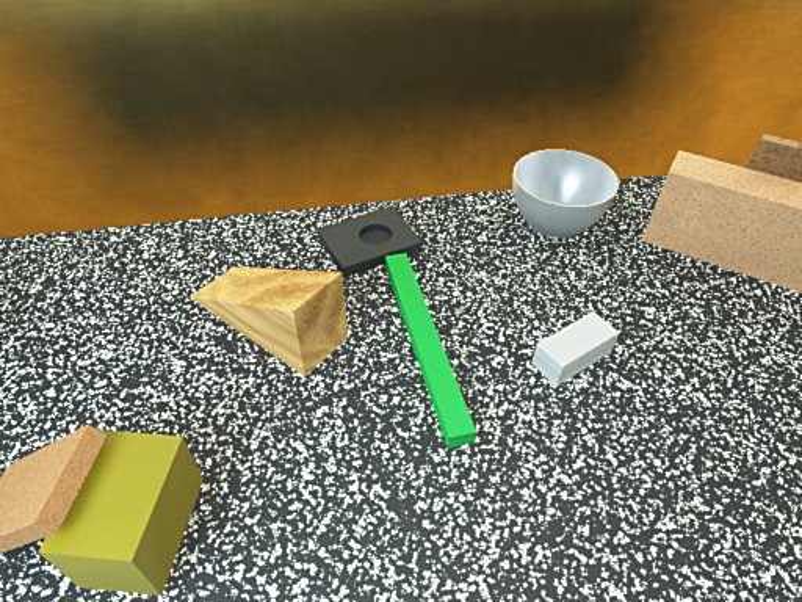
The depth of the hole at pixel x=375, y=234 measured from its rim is 0.7 cm.
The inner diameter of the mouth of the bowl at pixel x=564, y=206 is 8.0 cm.
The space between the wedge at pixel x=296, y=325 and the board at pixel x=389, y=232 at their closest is 4.4 cm.
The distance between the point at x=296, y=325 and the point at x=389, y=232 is 15.6 cm.
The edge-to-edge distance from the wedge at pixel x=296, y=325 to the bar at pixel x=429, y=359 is 4.1 cm.
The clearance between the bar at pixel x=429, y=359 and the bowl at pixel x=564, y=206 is 10.2 cm.
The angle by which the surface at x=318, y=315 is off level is 90°.
